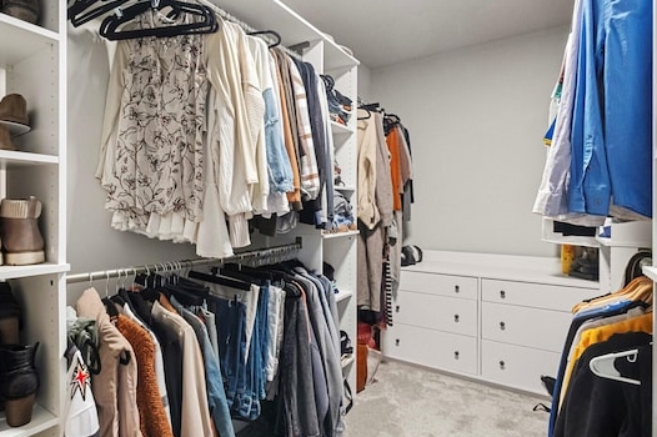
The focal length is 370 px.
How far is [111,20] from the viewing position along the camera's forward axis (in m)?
1.19

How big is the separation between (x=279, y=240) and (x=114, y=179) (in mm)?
1046

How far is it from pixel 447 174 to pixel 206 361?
268 centimetres

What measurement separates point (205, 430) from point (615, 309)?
1.22m

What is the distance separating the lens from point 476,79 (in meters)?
3.09

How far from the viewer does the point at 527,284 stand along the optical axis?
2.45 m

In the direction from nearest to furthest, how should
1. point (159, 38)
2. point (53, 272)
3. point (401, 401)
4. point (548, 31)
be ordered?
1. point (53, 272)
2. point (159, 38)
3. point (401, 401)
4. point (548, 31)

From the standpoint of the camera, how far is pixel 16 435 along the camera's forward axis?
30.6 inches

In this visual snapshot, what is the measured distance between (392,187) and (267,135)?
1.60m

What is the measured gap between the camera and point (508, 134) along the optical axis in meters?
3.00

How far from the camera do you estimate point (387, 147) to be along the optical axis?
2.76 meters

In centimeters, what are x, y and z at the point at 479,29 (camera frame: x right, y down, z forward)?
(109, -139, 278)

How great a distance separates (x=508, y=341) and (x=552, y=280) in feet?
1.56

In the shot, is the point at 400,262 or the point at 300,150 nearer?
the point at 300,150

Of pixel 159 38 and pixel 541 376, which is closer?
pixel 159 38

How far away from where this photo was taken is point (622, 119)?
3.28ft

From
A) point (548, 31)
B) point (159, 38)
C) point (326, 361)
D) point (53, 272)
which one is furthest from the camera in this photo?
point (548, 31)

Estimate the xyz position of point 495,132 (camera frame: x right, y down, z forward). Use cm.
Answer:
(132, -69, 305)

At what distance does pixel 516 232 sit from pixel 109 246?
2808mm

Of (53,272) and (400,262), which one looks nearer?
(53,272)

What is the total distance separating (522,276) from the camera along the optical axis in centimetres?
255

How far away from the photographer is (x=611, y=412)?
93 cm

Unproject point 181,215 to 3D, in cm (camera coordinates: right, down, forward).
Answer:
(-49, -1, 120)
